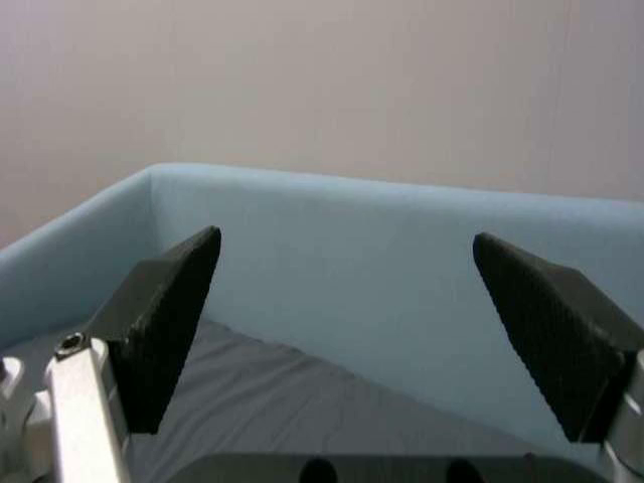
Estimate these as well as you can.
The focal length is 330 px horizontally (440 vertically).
Estimate how far from the lens the spot at pixel [71, 33] is. (Unit: centimeters)
about 132.0 centimetres

Where along the depth axis is the spot at pixel [49, 65], counting from the camera? (Unit: centimeters)
about 140.9 centimetres

Do you think the spot at pixel [218, 136] or the spot at pixel [276, 382] is closer to the camera?
the spot at pixel [276, 382]

Give the 3D distance separating the spot at pixel [312, 363] and the spot at pixel [71, 33]. (Unit: centimeters)
about 141.0 centimetres

Estimate how far from the lens the spot at pixel [618, 112] is. (Unit: centimeters)
about 66.2 centimetres

Looking at this photo, what's the depth of the spot at pixel [312, 363]? (Unit: centimeters)
about 81.6 centimetres

